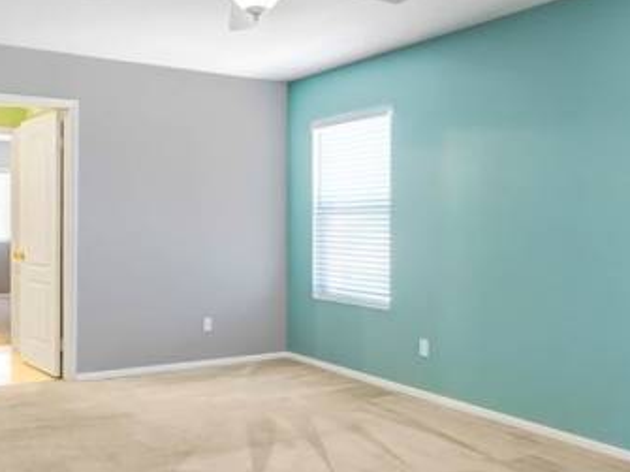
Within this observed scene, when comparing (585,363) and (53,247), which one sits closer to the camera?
(585,363)

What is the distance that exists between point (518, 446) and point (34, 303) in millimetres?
3902

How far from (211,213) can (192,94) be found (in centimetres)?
103

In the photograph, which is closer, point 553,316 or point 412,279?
point 553,316

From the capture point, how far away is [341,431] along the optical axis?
413 cm

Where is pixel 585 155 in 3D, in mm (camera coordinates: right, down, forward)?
(1490, -451, 4108)

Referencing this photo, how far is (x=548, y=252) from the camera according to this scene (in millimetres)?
4298

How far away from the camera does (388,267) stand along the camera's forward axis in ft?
17.6

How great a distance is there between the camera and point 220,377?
18.0 ft

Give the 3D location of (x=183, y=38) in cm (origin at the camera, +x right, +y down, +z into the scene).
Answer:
(-95, -139, 479)

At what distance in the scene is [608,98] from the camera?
4000 millimetres

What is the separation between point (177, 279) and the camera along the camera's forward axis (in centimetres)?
575

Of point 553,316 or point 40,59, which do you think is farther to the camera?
point 40,59

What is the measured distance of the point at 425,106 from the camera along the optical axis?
5.06m

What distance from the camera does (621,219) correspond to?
156 inches

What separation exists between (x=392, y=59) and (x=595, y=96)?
66.8 inches

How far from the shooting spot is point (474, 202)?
15.5ft

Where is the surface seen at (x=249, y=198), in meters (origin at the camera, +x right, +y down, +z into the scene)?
(-0.62, -0.34, 6.18)

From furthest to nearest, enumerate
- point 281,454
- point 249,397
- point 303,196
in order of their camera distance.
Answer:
point 303,196, point 249,397, point 281,454

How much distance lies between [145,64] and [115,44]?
65 centimetres

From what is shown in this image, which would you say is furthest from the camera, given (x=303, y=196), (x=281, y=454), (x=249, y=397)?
(x=303, y=196)

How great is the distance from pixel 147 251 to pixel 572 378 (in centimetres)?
327

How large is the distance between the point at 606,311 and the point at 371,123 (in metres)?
2.33
